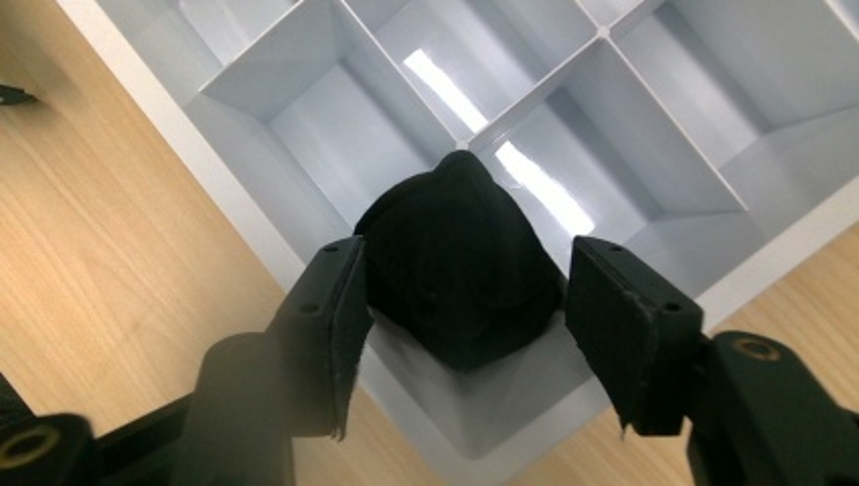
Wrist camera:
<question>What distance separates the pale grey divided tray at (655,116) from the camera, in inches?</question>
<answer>5.8 in</answer>
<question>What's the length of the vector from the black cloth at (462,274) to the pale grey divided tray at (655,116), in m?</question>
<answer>0.085 m</answer>
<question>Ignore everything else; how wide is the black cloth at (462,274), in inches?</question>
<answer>2.1 in</answer>
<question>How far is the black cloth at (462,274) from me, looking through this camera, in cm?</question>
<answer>13.6 cm</answer>
